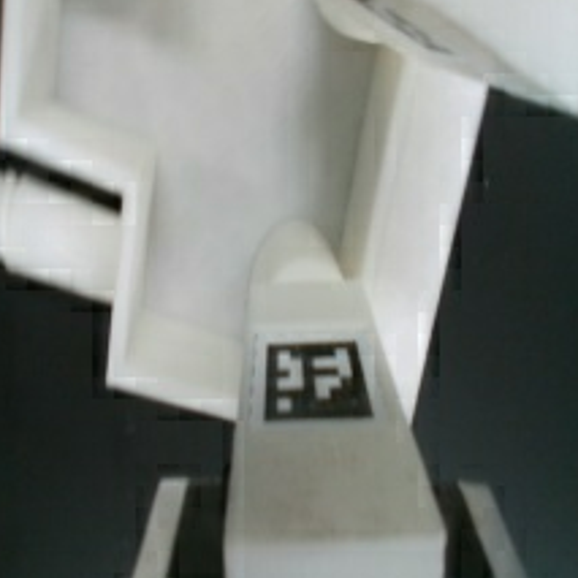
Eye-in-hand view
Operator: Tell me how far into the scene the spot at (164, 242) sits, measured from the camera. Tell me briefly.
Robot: About 142 mm from the camera.
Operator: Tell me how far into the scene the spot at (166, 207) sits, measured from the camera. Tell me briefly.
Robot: About 140 mm from the camera.
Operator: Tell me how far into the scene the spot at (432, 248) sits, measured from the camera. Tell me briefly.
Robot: About 125 mm from the camera.
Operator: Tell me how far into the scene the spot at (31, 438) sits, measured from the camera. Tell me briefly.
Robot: About 151 mm from the camera.
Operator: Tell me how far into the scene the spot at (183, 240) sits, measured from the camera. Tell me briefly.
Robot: About 143 mm from the camera.
